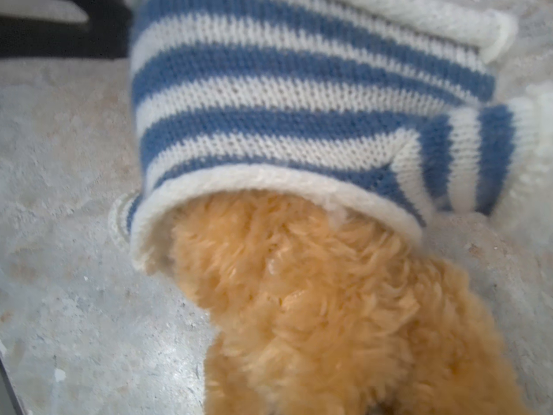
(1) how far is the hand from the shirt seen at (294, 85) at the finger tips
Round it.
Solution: That's about 0.09 m.
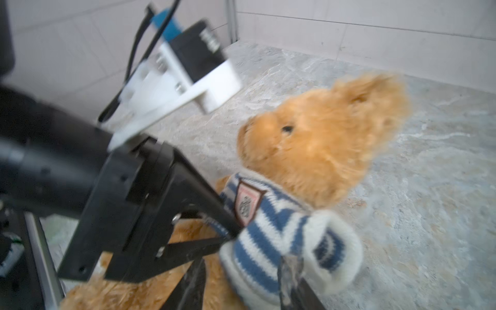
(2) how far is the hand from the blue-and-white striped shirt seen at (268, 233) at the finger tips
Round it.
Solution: That's about 0.03 m.
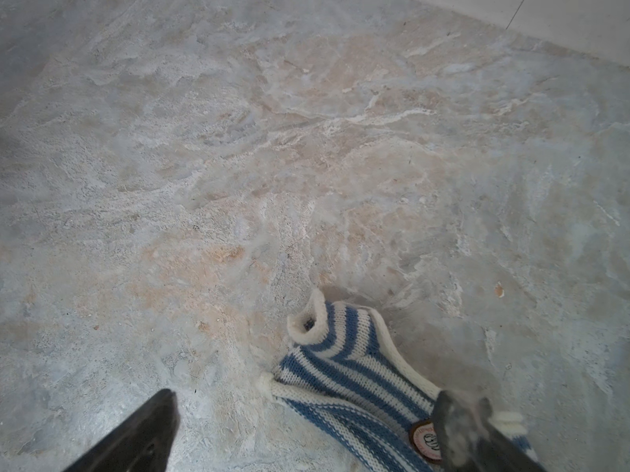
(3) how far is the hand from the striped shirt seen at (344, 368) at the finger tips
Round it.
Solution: That's about 0.10 m.
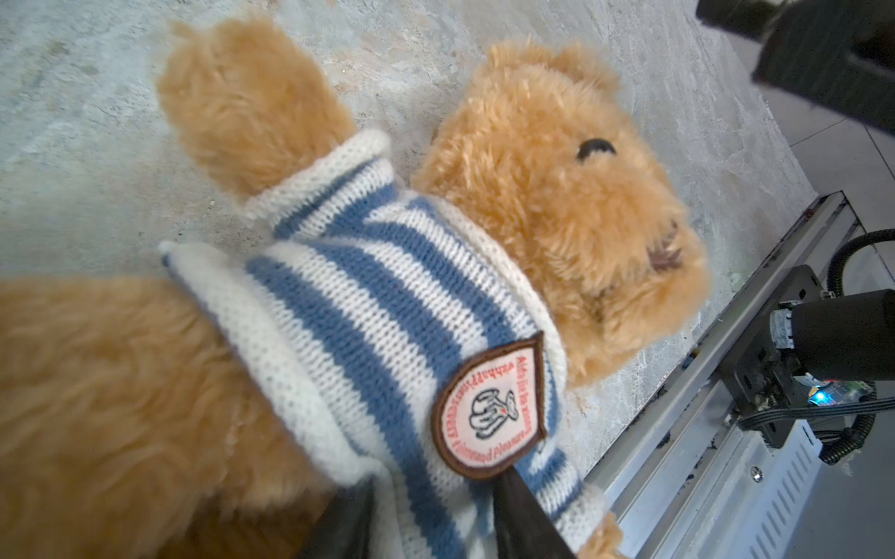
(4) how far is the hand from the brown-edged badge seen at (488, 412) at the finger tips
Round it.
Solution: That's about 0.03 m.
